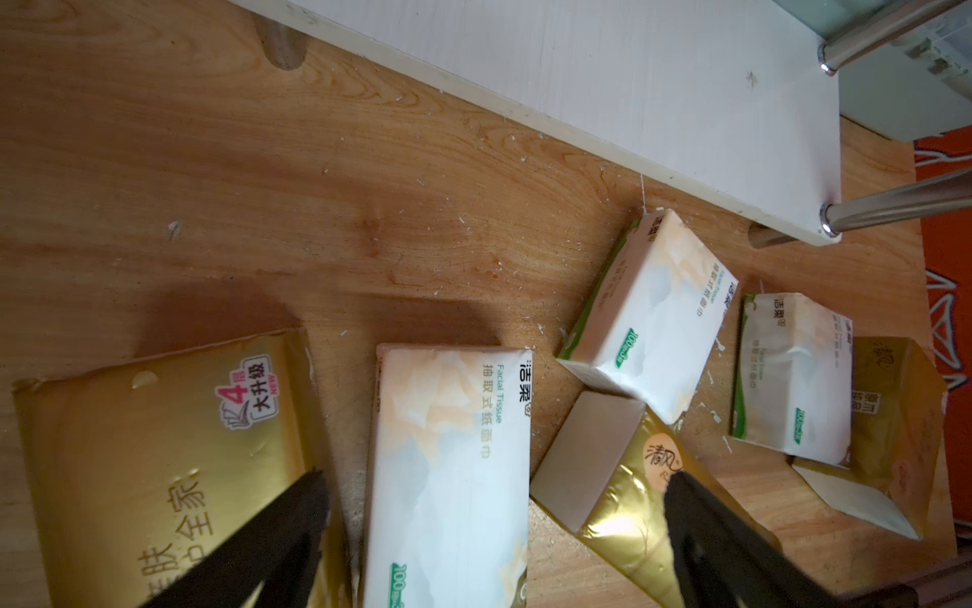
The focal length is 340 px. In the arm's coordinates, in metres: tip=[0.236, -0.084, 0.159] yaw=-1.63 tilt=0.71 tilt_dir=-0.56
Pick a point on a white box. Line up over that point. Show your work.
White box: pixel (447, 474)
Spot straight below the gripper: (426, 422)
Offset right in the image ≈ 0.012 m
Offset up in the image ≈ -0.025 m
Image right, in the arm's axes = (cos(yaw), sin(yaw)) = (cos(-1.63), sin(-1.63)) = (-0.059, -0.998)
Image up, in the arm's axes = (-sin(yaw), cos(yaw)) = (0.998, -0.059)
Move = offset right * image right + offset up * image up = 0.012 * (-0.059, -0.998) + (-0.025) * (0.998, -0.059) = (-0.026, -0.011) m
Goal = tip + move = (0.236, -0.084) + (-0.026, -0.011) = (0.210, -0.095) m
Length of the move = sqrt((-0.026)^2 + (-0.011)^2) = 0.028 m
Lined up before the move (within 0.02 m)? 0.028 >= 0.02, so no
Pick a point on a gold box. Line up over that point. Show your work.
Gold box: pixel (157, 447)
Spot straight below the gripper: (426, 422)
Offset right in the image ≈ -0.101 m
Offset up in the image ≈ 0.003 m
Image right, in the arm's axes = (cos(yaw), sin(yaw)) = (cos(-1.63), sin(-1.63)) = (-0.059, -0.998)
Image up, in the arm's axes = (-sin(yaw), cos(yaw)) = (0.998, -0.059)
Move = offset right * image right + offset up * image up = -0.101 * (-0.059, -0.998) + 0.003 * (0.998, -0.059) = (0.009, 0.101) m
Goal = tip + move = (0.236, -0.084) + (0.009, 0.101) = (0.245, 0.017) m
Length of the move = sqrt(0.009^2 + 0.101^2) = 0.101 m
Lined up before the move (within 0.02 m)? 0.101 >= 0.02, so no
